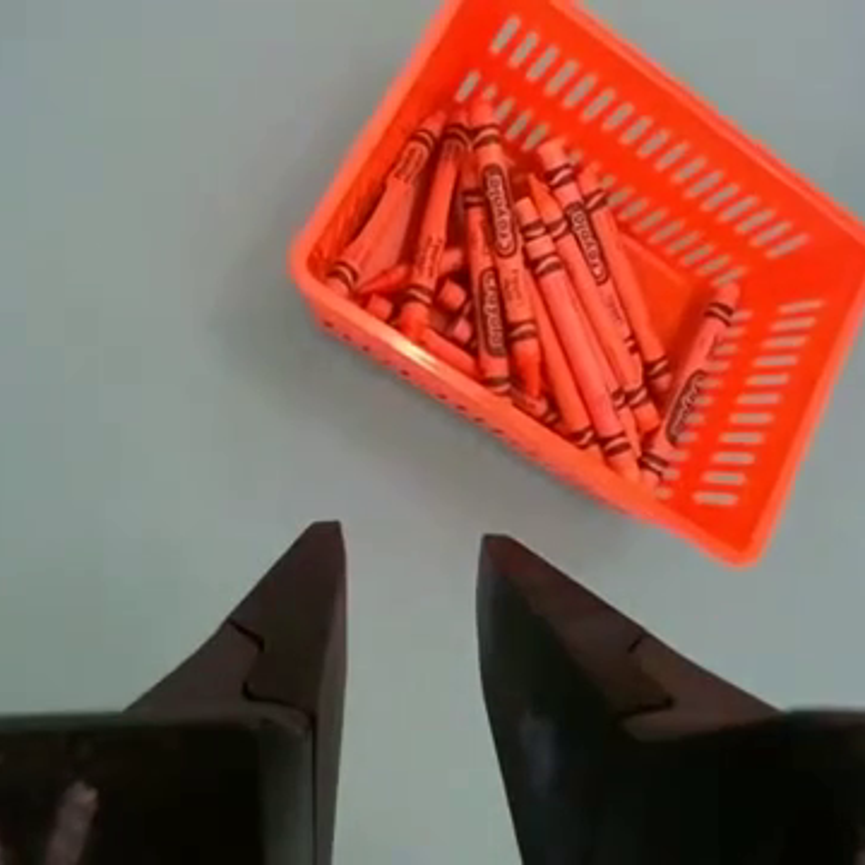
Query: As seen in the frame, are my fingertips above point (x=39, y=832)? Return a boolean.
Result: True
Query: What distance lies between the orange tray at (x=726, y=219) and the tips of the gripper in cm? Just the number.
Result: 20.0
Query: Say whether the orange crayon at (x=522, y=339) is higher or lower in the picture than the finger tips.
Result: Higher
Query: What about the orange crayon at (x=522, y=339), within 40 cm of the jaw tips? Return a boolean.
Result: True
